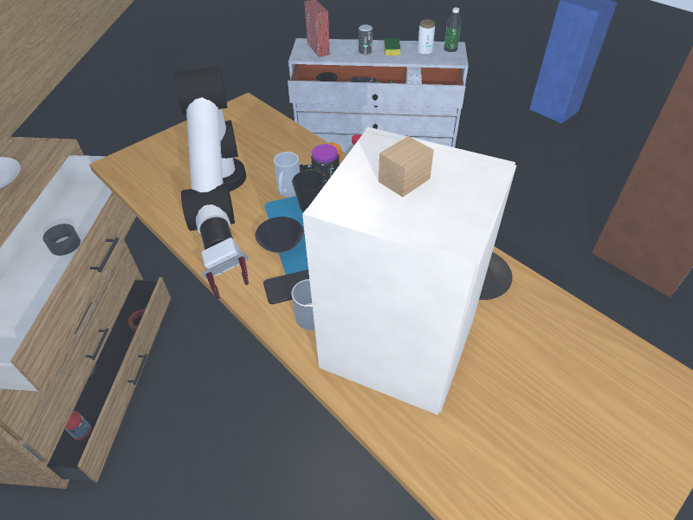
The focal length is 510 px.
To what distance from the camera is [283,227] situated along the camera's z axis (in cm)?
137.3

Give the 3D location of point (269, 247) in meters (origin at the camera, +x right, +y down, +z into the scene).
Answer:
(-0.199, -0.033, 1.338)

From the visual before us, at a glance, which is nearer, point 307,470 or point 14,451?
point 14,451

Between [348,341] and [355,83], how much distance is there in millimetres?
1706

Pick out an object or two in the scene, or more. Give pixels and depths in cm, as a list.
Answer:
- mug [286,172]: 141.3 cm
- cup [307,184]: 143.4 cm
- bowl [279,234]: 137.0 cm
- block [405,165]: 75.9 cm

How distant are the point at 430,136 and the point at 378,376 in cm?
197.8

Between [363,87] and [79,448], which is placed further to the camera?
[363,87]

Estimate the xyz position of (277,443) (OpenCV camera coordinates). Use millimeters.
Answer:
(-253, 674, 1893)

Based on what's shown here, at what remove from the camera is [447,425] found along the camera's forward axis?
100.9cm

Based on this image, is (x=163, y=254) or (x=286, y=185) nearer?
(x=286, y=185)

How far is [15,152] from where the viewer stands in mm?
1703

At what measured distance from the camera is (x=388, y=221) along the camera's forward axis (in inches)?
29.91

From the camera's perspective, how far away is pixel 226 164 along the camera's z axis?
1462 mm

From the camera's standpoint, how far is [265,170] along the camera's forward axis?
1564 millimetres

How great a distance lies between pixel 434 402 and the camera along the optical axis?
0.995m

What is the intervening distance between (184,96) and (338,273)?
2.228 ft

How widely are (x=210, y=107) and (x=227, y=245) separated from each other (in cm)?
35.6

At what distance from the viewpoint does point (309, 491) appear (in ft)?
5.827
